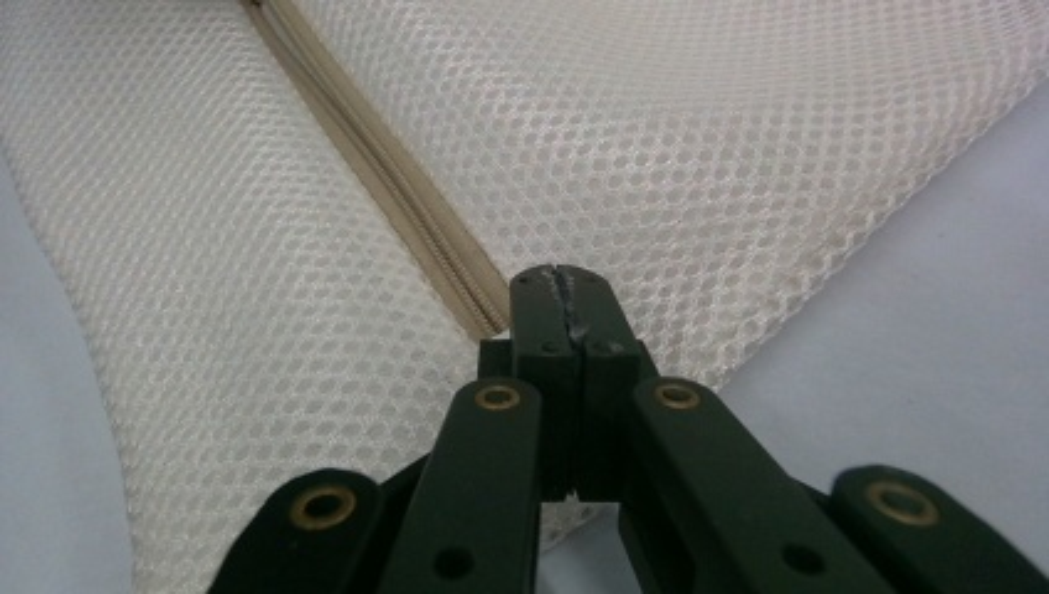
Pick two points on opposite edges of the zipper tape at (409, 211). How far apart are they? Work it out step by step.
True size ≈ 1.3 cm
Opposite edges: (358, 175), (401, 146)
Apparent size = √((401 - 358)² + (175 - 146)²) = 52 px
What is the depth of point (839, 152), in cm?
11.8
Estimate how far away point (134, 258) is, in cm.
12.3
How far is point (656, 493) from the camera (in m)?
0.064
